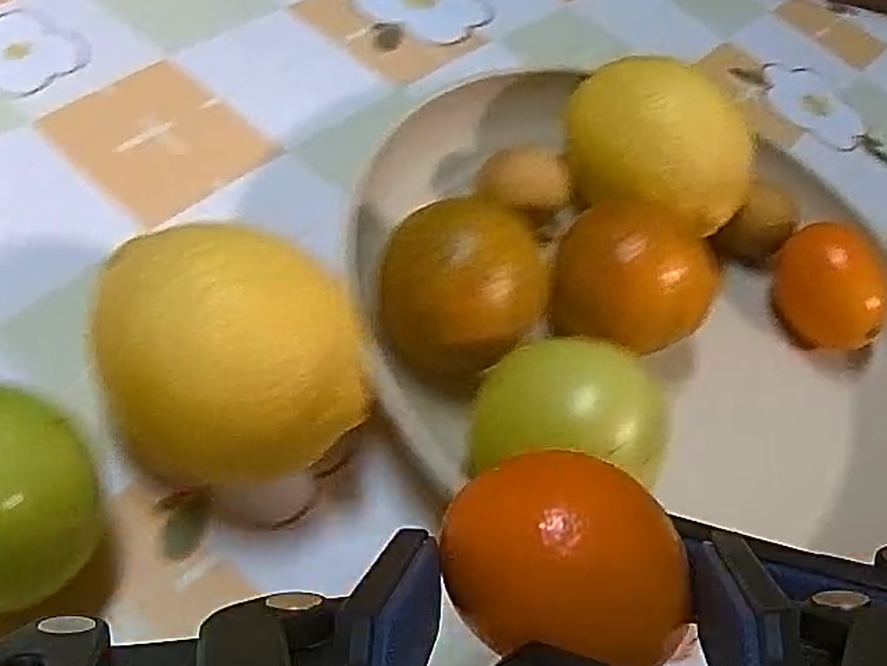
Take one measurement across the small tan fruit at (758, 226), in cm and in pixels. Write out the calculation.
Real size ≈ 2.8 cm
Edge pixels: (735, 260), (784, 190)
Size in the image = √((784 − 735)² + (260 − 190)²) = 85 px
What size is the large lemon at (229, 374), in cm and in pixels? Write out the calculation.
Real size ≈ 5.4 cm
Edge pixels: (210, 224), (243, 482)
Size in the image = √((243 − 210)² + (482 − 224)²) = 260 px
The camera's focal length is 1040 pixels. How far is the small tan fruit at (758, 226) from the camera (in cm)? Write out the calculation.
Depth = focal length × real size / size in the image = 1040 × 2.8 / 85 = 34.3 cm
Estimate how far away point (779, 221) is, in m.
0.332
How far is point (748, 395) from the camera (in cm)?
30.9
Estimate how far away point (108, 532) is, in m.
0.209
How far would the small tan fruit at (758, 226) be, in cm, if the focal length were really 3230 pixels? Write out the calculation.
Depth = focal length × real size / size in the image = 3230 × 2.8 / 85 = 106.4 cm
